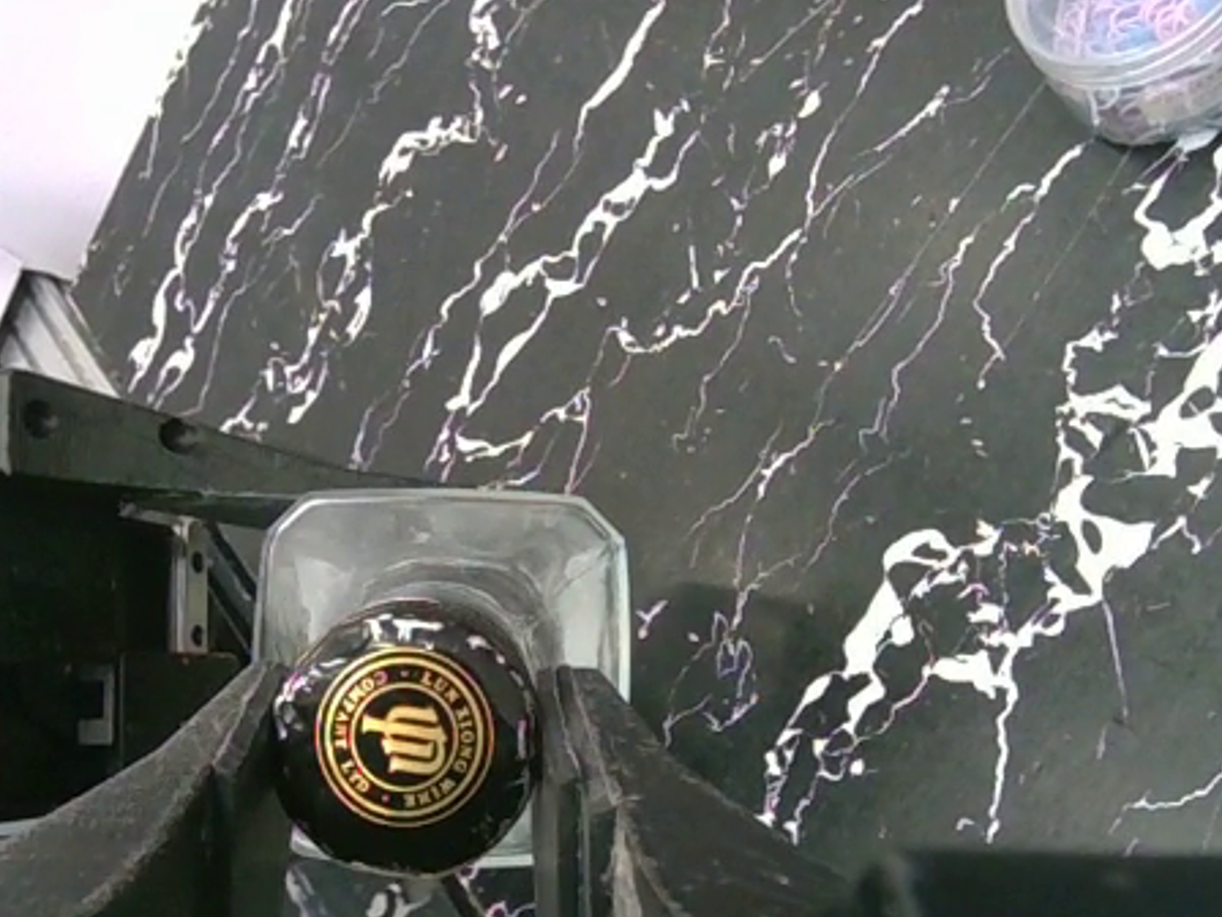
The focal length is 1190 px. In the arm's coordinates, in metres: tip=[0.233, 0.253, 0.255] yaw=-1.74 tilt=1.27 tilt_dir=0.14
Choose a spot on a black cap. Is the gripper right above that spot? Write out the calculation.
Black cap: pixel (405, 740)
Going straight down, the gripper lands at: (1064, 777)
Gap right in the picture ~ 0.014 m, ignoring height (the point only appears left of the landing spot because of the viewpoint)
Gap up in the picture ~ -0.010 m, ignoring height (the point only appears above the landing spot because of the viewpoint)
Picture right, in the arm's axes = (cos(yaw), sin(yaw)) = (cos(-1.74), sin(-1.74)) = (-0.168, -0.986)
Picture up, in the arm's axes = (-sin(yaw), cos(yaw)) = (0.986, -0.168)
Move = gap right * picture right + gap up * picture up = 0.014 * (-0.168, -0.986) + (-0.010) * (0.986, -0.168) = (-0.012, -0.012) m
New position = tip + move = (0.233, 0.253) + (-0.012, -0.012) = (0.221, 0.241) m
Length of the move = sqrt((-0.012)**2 + (-0.012)**2) = 0.017 m
Lined up (within 0.02 m)? 0.017 < 0.02, so yes
